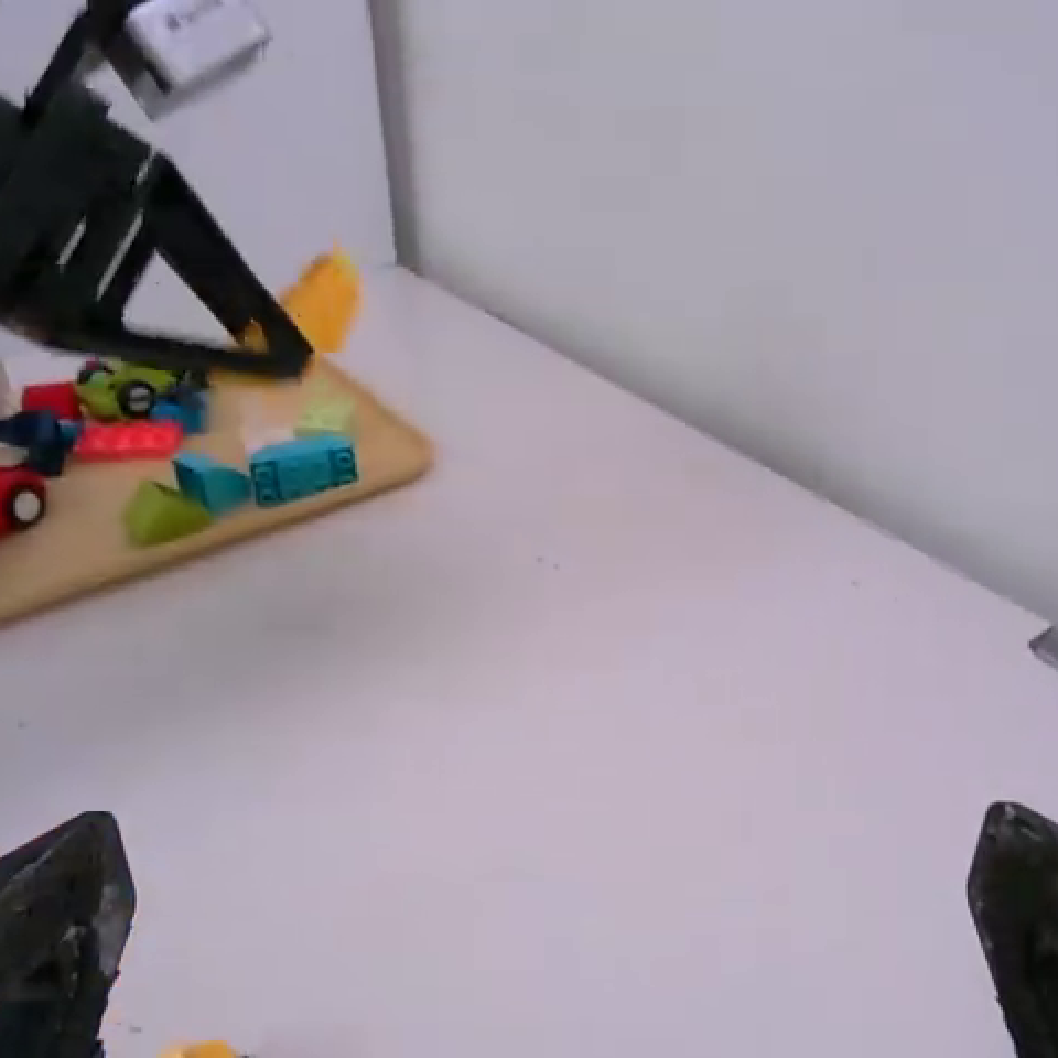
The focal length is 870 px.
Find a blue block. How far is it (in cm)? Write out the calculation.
Position in the image: (303, 468)
Endpoints: (253, 480), (353, 455)
Apparent span = √((353 - 253)² + (480 - 455)²) = 103 px
Physical span ≈ 6.1 cm
Depth = focal length × physical span / apparent span = 870 × 6.1 / 103 = 51.5 cm
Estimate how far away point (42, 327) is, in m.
0.256
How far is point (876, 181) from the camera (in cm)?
47.4
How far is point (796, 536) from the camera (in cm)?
50.7
